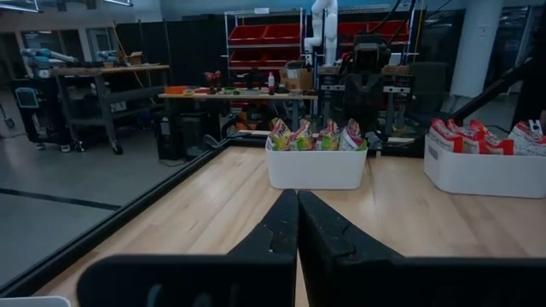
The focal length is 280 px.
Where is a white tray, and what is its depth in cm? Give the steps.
Position in the image: (313, 170)
Edges: (267, 168), (363, 170)
Size in the image = sqrt((363 - 267)^2 + (170 - 168)^2) = 96 px
True size: about 18.0 cm
Distance from the camera = focal length * true size / size in the image = 280 * 18.0 / 96 = 52.5 cm
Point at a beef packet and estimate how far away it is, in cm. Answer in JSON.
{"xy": [450, 141], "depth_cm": 50.1}
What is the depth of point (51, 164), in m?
3.14
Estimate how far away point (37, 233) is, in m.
1.88
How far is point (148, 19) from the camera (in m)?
4.33
